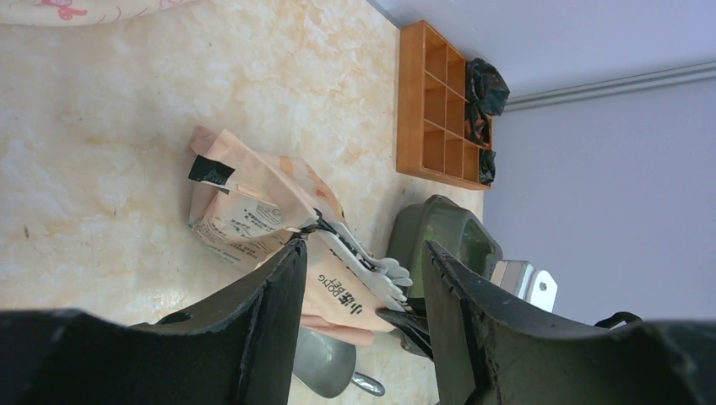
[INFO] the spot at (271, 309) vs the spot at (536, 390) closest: the spot at (536, 390)
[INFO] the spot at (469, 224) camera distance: 71.7 centimetres
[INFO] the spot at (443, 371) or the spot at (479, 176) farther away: the spot at (479, 176)
